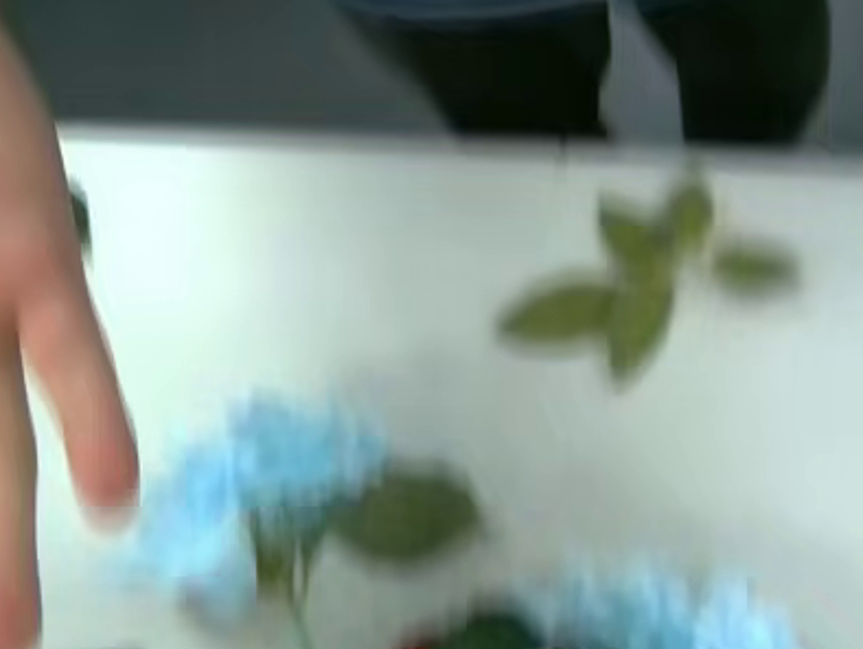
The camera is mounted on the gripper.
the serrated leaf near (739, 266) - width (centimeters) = 3
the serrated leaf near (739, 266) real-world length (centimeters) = 4
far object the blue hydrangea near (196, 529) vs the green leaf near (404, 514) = green leaf
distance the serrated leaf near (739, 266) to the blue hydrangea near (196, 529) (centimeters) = 30
